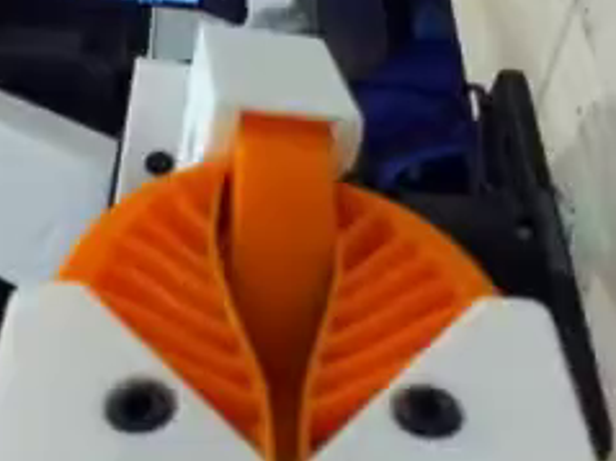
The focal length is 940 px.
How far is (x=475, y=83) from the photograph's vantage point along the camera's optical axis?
510 mm

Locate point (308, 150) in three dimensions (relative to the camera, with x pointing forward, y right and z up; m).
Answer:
(0.156, 0.000, 0.013)

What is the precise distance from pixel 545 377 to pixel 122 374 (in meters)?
0.053

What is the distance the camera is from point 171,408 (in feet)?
0.377

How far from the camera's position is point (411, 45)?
2.890 feet

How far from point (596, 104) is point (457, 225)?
0.254ft

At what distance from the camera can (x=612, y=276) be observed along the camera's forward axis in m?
0.379

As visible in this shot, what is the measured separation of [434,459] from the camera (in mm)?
109

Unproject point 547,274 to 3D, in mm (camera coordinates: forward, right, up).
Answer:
(409, 101, -18)

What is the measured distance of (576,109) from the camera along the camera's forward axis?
1.366 ft

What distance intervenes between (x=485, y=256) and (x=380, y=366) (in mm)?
295

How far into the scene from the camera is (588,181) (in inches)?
15.84

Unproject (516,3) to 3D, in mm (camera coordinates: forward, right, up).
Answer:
(492, 109, 119)

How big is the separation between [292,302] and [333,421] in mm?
29

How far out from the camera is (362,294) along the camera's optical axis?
138mm

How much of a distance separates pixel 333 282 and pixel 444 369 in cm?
2.7

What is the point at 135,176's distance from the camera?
256 mm
